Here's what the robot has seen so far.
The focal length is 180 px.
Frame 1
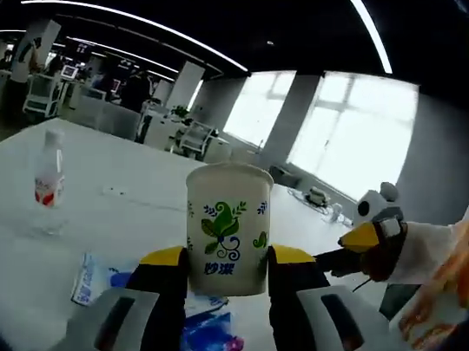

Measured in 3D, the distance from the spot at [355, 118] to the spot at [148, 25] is 5.18 metres.
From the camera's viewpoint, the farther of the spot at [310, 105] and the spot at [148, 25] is the spot at [148, 25].
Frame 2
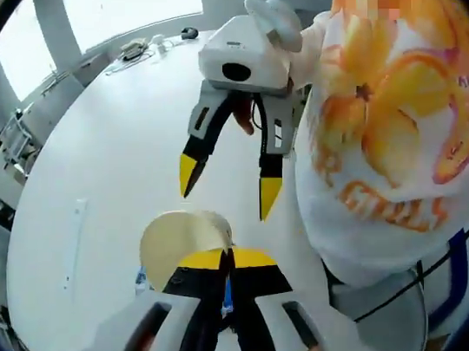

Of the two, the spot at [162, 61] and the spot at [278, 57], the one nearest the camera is the spot at [278, 57].
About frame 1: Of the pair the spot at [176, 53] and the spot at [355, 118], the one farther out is the spot at [176, 53].
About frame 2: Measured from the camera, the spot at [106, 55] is 1.51 metres away.
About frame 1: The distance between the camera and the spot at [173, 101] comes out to 5.11 metres.
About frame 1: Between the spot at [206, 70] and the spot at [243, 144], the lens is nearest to the spot at [243, 144].
